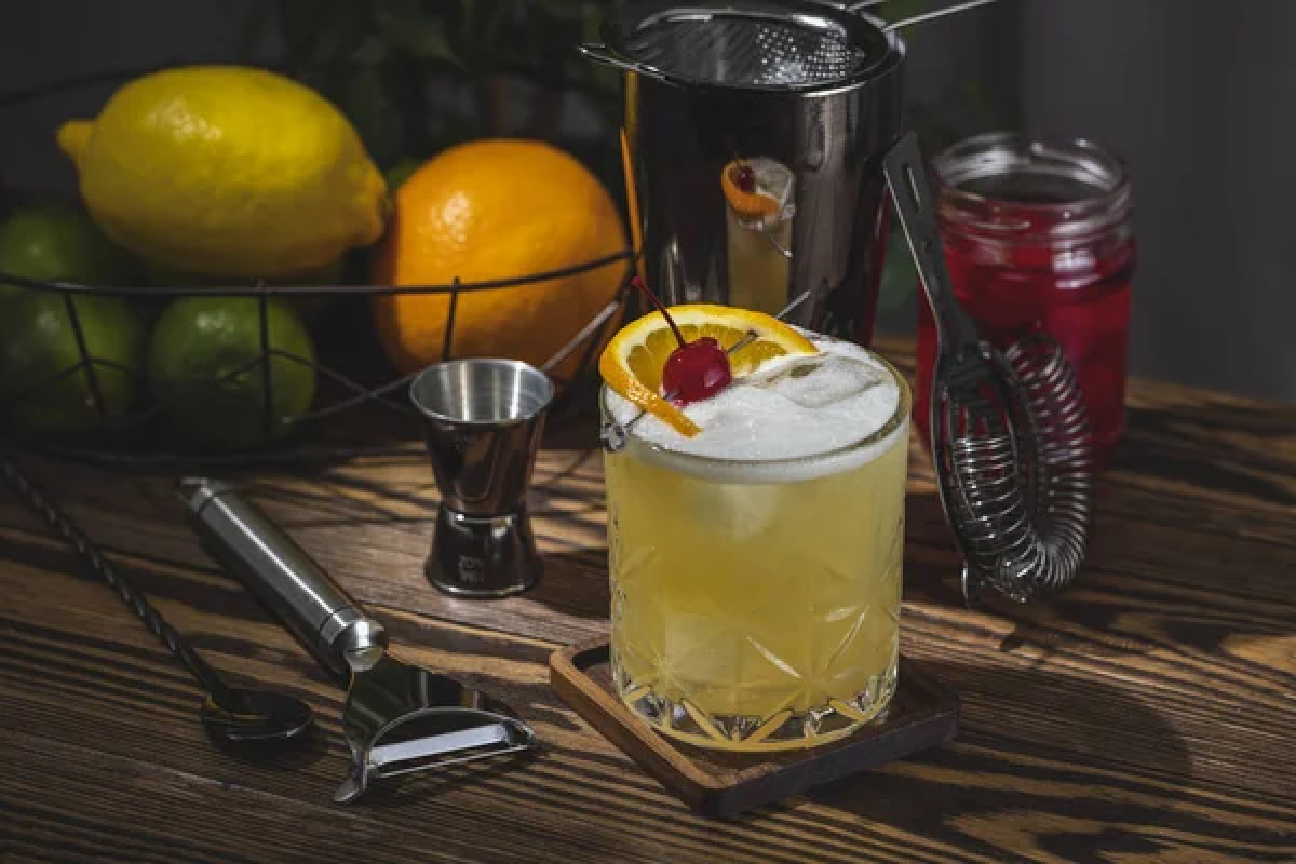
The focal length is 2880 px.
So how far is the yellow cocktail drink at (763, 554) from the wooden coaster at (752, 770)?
about 6.0 cm
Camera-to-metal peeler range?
about 82.3 cm
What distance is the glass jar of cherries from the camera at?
about 91.2 cm
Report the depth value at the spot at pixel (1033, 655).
about 84.3 cm
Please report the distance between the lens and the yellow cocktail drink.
about 76.3 cm
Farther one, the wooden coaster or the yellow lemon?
the yellow lemon
